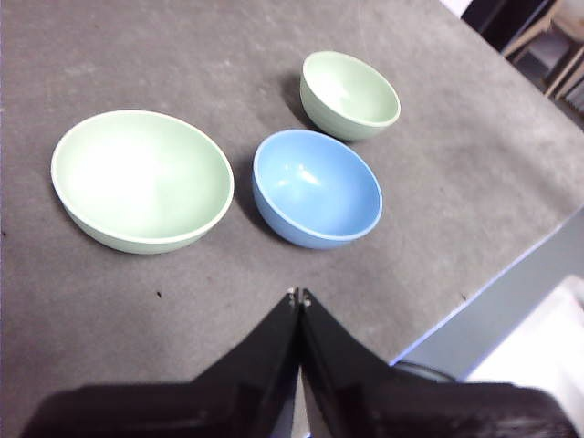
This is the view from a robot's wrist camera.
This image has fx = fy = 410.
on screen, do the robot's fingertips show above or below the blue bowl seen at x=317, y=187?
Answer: below
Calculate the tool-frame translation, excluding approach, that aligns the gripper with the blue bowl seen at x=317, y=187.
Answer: right: 2.1cm, then down: 5.7cm
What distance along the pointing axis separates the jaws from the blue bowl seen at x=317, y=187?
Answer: 33.2cm
